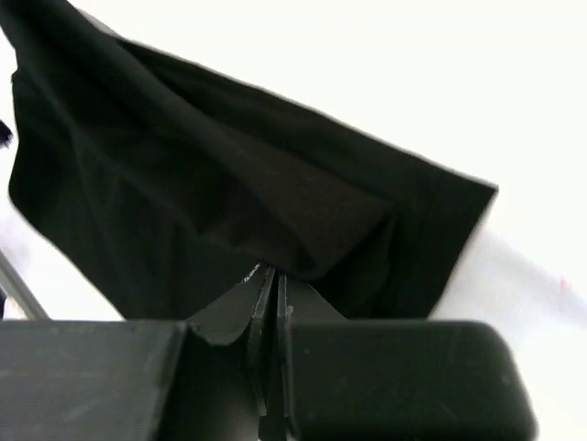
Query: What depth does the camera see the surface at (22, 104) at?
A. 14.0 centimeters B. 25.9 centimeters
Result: B
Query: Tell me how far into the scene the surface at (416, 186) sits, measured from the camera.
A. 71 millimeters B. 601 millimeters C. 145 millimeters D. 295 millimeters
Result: C
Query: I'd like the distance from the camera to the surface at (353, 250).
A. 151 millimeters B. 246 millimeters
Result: A
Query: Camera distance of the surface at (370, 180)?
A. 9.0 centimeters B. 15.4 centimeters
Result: B
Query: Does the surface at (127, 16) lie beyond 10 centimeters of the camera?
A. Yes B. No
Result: A
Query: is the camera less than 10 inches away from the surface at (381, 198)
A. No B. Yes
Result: B
